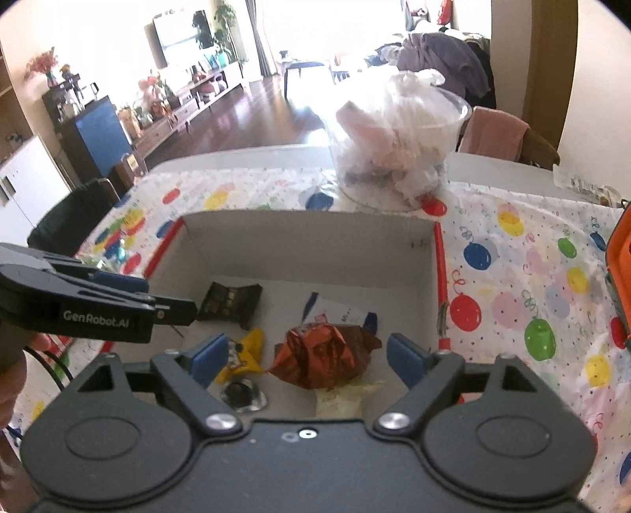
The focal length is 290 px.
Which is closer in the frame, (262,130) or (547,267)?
(547,267)

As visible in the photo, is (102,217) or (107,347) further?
(102,217)

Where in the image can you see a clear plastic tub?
(398,150)

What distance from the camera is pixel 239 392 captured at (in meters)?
0.271

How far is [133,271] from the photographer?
1.390 ft

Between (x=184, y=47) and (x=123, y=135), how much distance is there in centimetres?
186.0

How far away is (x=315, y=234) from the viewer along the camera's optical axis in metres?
0.294

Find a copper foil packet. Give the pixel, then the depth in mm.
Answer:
[323, 355], 227 mm

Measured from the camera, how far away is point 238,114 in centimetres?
302.5

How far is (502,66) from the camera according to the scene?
4.019 feet

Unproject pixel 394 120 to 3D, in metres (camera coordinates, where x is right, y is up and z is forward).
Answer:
(0.103, 0.178, 0.311)

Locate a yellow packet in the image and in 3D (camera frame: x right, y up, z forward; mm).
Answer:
(247,351), at (-62, -82, 282)

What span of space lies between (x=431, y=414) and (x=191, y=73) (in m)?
4.163

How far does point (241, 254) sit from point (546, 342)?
1.226ft

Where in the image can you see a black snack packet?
[231,304]

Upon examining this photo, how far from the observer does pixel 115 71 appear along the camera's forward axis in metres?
1.921

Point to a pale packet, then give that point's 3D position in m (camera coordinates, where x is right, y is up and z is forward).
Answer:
[340, 399], at (0.026, -0.104, 0.220)

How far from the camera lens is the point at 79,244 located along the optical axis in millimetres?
670

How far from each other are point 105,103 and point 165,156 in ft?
3.114

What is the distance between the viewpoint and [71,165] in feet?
5.755

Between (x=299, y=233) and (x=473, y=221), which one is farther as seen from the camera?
(x=473, y=221)

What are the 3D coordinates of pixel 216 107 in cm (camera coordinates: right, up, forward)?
(-124.7, 217.8, 340.3)

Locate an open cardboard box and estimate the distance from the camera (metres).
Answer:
[308,236], 0.298 metres
